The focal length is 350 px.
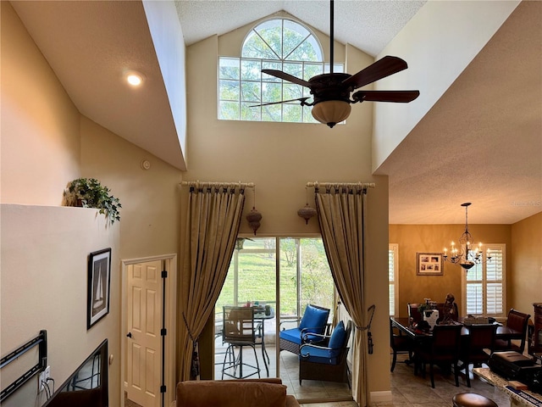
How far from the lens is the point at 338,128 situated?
4938mm

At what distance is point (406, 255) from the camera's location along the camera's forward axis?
7.32 metres

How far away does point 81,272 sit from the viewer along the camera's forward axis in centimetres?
277

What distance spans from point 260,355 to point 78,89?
3.97 metres

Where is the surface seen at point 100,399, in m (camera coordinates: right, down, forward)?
(-1.44, 1.66, 2.95)

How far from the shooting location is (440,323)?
588 centimetres

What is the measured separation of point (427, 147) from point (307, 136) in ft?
5.13

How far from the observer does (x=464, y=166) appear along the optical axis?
471 centimetres

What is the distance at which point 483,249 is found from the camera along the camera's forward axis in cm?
764

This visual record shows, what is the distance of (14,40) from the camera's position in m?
2.32

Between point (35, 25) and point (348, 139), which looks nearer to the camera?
point (35, 25)

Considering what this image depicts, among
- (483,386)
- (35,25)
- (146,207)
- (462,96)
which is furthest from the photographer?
(483,386)

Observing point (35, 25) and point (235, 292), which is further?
point (235, 292)

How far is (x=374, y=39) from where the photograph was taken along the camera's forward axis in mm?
4500

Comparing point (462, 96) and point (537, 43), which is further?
point (462, 96)

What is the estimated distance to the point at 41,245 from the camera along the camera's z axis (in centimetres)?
212

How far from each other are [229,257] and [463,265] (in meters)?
4.43

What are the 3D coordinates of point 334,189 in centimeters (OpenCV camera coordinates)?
(87, -19, 484)

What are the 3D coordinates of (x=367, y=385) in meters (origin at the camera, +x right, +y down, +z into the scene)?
(1.30, 2.47, 4.73)

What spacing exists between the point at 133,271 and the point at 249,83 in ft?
10.1

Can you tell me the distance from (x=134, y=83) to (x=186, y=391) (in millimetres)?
2773

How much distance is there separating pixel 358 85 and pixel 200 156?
2.77 m

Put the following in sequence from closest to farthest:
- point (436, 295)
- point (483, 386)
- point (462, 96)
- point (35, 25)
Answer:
point (35, 25) → point (462, 96) → point (483, 386) → point (436, 295)
